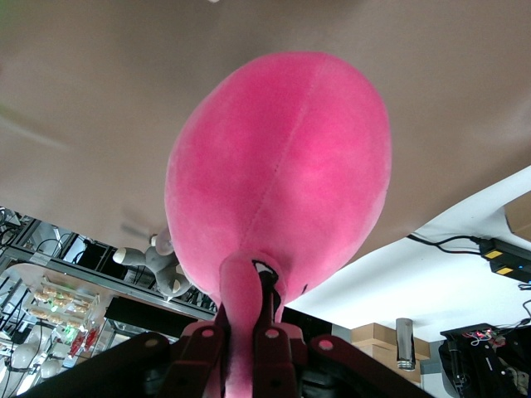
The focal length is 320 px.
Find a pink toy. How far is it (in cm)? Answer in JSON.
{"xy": [279, 167], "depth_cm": 17.2}
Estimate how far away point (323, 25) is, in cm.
42.9
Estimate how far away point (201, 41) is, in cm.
47.4
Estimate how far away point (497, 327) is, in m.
1.115
